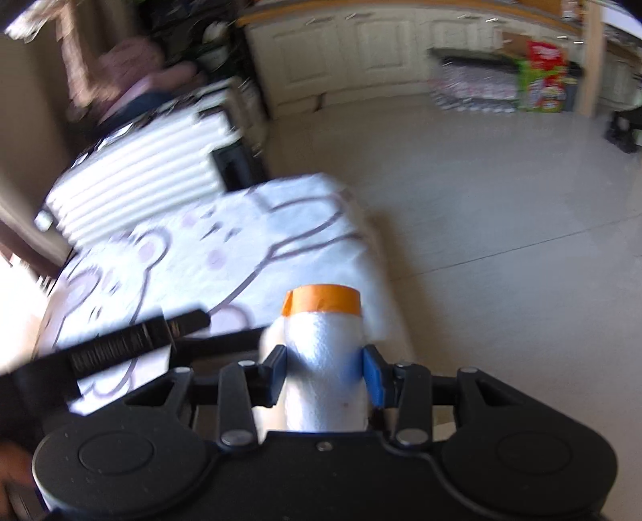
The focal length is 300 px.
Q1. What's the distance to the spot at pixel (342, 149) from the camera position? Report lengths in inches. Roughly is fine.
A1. 36 in

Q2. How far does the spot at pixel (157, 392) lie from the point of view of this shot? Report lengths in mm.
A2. 74 mm

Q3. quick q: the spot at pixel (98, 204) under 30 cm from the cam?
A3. No

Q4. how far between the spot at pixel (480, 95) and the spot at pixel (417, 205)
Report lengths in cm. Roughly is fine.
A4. 75 cm

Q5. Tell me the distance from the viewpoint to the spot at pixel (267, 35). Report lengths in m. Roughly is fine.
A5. 0.88 m

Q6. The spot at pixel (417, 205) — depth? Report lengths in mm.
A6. 685 mm

